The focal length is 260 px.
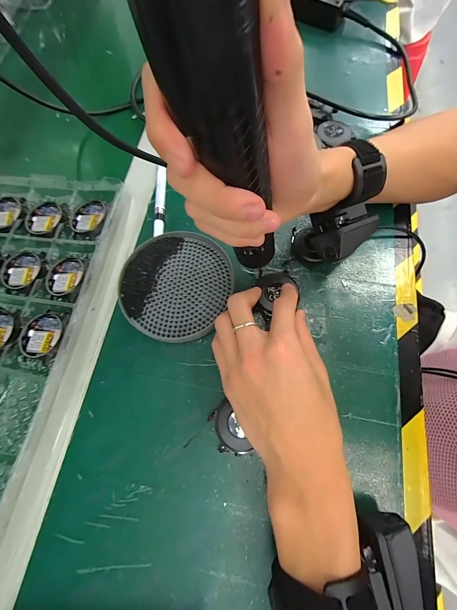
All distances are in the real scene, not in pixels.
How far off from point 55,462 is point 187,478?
11.6 cm

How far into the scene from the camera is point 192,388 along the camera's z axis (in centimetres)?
24.1

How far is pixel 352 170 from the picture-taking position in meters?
0.20

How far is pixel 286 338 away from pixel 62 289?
0.23 metres

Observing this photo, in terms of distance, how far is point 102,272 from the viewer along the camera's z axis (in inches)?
11.07

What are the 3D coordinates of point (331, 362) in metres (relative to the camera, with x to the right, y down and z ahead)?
(0.096, 0.054, 0.244)

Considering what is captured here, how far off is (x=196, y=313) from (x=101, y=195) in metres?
0.18

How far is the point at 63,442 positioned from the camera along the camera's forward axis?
9.09 inches

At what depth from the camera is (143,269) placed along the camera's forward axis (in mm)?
269

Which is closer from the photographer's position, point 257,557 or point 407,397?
point 257,557

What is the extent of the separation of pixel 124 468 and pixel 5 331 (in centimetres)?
18.4

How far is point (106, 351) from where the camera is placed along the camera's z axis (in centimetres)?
25.6

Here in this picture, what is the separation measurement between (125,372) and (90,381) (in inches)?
1.30

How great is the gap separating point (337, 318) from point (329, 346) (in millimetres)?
30

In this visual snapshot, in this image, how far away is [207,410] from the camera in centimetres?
23.5

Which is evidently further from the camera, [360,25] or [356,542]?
[360,25]

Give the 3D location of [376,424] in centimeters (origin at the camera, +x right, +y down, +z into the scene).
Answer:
(12.7, 10.3, 22.5)

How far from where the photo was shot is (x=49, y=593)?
19.5 centimetres

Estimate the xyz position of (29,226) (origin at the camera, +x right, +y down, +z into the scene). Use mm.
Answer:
(-234, -93, 308)

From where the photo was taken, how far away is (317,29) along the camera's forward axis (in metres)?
0.42

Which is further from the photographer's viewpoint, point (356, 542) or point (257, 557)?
point (257, 557)

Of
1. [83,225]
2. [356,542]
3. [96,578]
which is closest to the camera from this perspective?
[356,542]

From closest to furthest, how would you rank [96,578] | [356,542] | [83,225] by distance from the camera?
[356,542]
[96,578]
[83,225]
